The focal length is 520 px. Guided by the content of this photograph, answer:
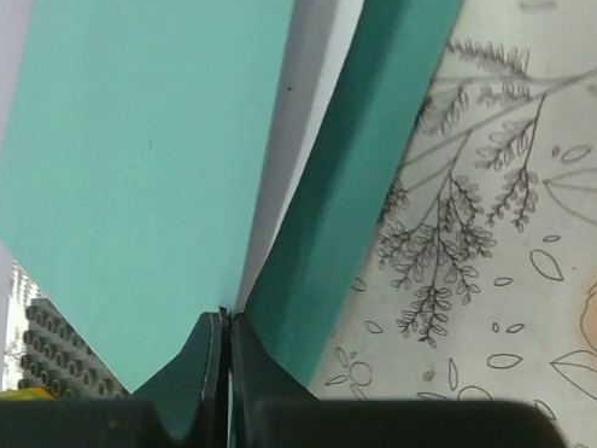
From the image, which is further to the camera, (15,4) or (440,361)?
(15,4)

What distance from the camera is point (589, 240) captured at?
0.135 m

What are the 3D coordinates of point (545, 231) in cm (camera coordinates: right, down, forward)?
(6.3, 0.2, 14.1)

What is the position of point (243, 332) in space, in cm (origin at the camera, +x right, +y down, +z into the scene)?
(-1.3, 2.5, 11.9)

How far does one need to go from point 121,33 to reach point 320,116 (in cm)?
11.3

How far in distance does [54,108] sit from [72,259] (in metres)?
0.083

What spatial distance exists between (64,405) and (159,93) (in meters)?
0.180

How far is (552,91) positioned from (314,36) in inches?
2.71

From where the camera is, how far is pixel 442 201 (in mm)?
159

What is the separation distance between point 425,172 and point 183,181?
3.17 inches

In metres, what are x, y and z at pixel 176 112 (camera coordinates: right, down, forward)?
(-0.045, -0.041, 0.190)

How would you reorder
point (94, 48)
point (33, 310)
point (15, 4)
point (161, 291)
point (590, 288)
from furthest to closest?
point (15, 4), point (33, 310), point (94, 48), point (161, 291), point (590, 288)

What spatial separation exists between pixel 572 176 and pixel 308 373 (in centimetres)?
9.5

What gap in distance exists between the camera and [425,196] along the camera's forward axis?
163 mm

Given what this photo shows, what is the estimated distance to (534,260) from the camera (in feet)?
0.466

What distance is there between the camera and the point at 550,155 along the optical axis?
0.143m

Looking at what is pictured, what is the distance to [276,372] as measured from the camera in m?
0.095

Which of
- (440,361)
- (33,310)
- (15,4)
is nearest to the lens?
(440,361)

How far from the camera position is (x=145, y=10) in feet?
0.694

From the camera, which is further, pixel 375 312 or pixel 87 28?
pixel 87 28

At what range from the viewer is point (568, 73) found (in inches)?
5.60

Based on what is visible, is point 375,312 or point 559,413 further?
point 375,312

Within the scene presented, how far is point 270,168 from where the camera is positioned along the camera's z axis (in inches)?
6.43
